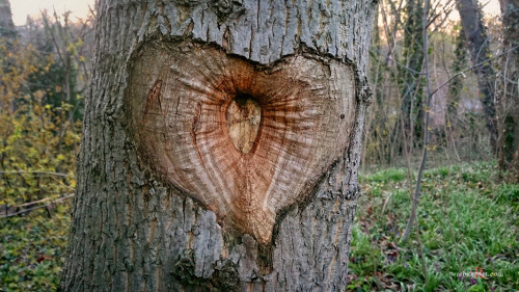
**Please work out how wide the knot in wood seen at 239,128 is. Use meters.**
approximately 0.300m

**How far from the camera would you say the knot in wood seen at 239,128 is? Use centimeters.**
approximately 64.6cm

